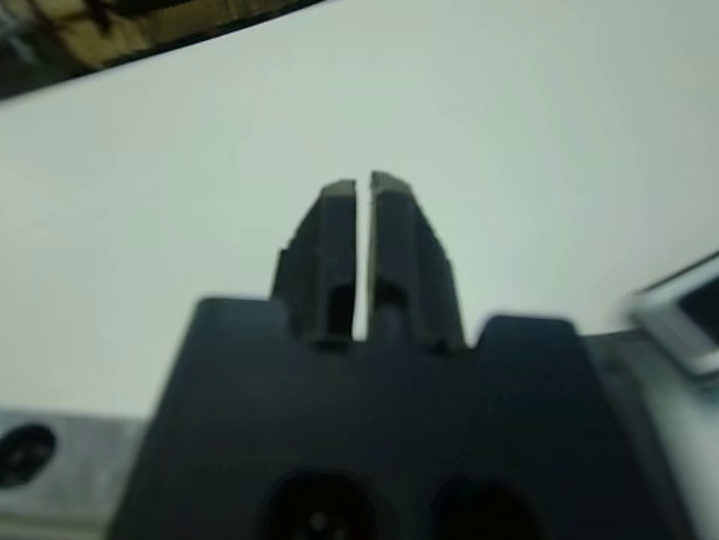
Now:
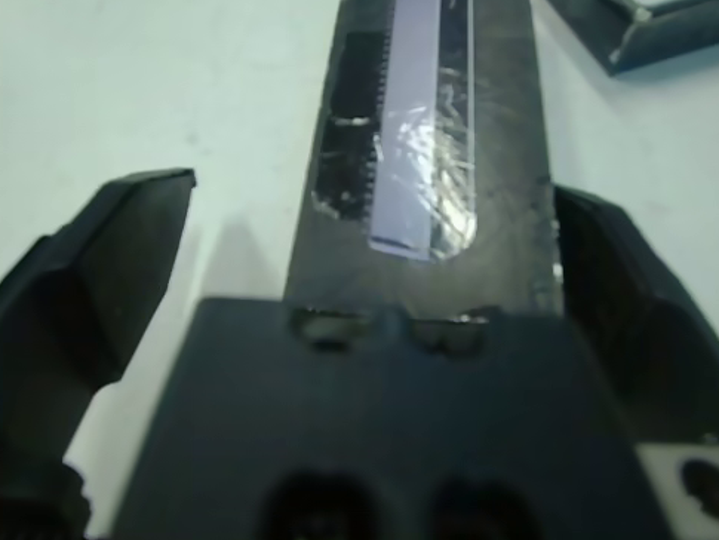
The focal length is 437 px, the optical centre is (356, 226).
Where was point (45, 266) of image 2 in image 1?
on the gripper
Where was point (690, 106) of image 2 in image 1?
out of view
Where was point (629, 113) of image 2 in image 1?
out of view
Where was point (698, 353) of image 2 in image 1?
on the gripper
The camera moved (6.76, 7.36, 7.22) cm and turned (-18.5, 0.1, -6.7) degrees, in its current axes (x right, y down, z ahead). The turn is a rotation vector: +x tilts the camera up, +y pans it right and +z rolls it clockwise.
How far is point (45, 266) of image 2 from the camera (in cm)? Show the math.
In image 1: it moves with the camera, so can't triangulate
Depth by eye ≈ 6.7 cm
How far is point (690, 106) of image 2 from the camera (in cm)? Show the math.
In image 1: out of view, so can't triangulate
Depth by eye ≈ 12.6 cm
